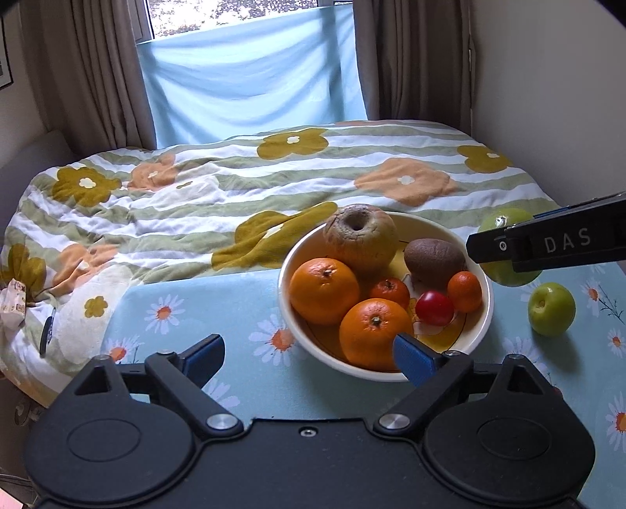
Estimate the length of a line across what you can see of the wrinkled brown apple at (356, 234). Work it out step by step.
Real span: about 7.1 cm
Edge pixels: (328, 219), (394, 255)
Apparent span = sqrt((394 - 328)^2 + (255 - 219)^2) = 75 px
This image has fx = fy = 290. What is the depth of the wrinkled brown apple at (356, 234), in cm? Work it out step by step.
Distance = focal length * real span / apparent span = 290 * 7.1 / 75 = 27.5 cm
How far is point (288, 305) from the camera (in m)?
0.25
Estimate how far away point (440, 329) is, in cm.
23.7
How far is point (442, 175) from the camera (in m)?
0.76
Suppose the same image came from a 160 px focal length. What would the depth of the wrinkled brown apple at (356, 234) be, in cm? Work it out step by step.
Distance = focal length * real span / apparent span = 160 * 7.1 / 75 = 15.1 cm
